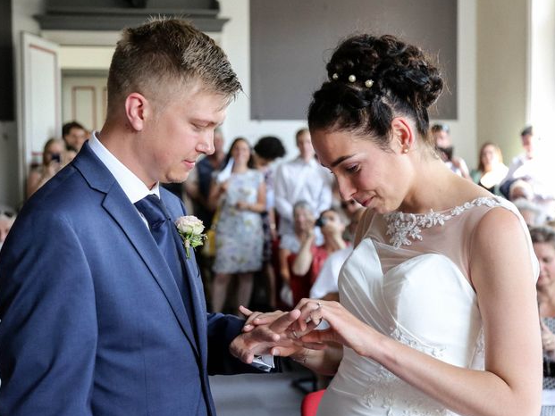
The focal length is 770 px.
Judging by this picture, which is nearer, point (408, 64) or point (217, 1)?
point (408, 64)

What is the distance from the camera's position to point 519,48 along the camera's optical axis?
31.0ft

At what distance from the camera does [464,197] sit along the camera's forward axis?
1996mm

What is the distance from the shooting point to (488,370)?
178cm

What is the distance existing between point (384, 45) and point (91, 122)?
12.2 meters

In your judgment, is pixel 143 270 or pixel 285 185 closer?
pixel 143 270

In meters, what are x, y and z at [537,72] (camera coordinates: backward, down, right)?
(-9.11, -1.61, 3.10)

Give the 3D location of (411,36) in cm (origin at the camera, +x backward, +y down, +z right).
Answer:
(-1079, -243, 189)

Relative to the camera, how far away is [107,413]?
171 centimetres

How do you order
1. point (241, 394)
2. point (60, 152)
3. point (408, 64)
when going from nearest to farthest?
point (408, 64)
point (241, 394)
point (60, 152)

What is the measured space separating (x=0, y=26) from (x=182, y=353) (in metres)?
8.89

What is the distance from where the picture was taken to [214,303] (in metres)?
7.48

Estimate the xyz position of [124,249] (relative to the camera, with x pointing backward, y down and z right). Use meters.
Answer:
(-1.72, 0.09, -0.34)

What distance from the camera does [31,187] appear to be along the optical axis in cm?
733

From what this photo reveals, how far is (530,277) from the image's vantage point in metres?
1.76

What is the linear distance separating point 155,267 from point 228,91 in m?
0.47

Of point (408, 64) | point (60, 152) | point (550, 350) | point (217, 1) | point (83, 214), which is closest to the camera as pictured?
point (83, 214)

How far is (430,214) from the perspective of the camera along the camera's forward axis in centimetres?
206

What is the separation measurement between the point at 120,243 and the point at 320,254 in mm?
4220

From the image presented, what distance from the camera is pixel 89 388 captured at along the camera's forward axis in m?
1.62

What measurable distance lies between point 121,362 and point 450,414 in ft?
2.88

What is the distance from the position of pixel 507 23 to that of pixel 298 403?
642 cm

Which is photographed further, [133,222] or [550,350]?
[550,350]
